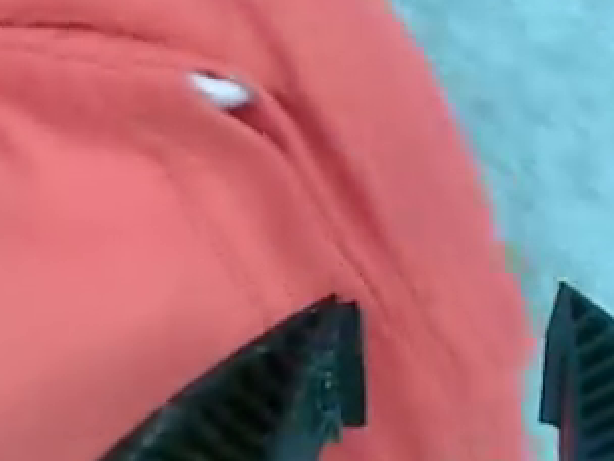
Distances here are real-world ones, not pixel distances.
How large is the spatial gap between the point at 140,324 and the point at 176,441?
5.4cm

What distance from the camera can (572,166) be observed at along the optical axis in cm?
22.5

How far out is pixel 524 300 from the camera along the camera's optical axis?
9.17 inches

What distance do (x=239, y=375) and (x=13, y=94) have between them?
0.06 m

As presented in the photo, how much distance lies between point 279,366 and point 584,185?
13.6 centimetres

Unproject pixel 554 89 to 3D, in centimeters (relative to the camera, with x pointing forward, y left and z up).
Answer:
(21.5, -5.9, 3.4)

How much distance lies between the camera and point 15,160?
148 millimetres

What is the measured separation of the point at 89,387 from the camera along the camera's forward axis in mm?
154

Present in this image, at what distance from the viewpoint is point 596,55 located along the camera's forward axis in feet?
0.71

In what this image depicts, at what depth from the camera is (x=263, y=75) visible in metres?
0.17

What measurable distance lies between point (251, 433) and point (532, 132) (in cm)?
13.5

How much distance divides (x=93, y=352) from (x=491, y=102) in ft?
0.35

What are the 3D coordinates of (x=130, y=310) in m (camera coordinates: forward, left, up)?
(0.154, 0.028, -0.013)

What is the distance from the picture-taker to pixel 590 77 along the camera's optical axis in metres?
0.22

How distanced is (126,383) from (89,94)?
47mm

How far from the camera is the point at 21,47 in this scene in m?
0.15

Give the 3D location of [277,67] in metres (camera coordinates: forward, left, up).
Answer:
(0.171, 0.005, 0.030)

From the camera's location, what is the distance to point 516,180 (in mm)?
219
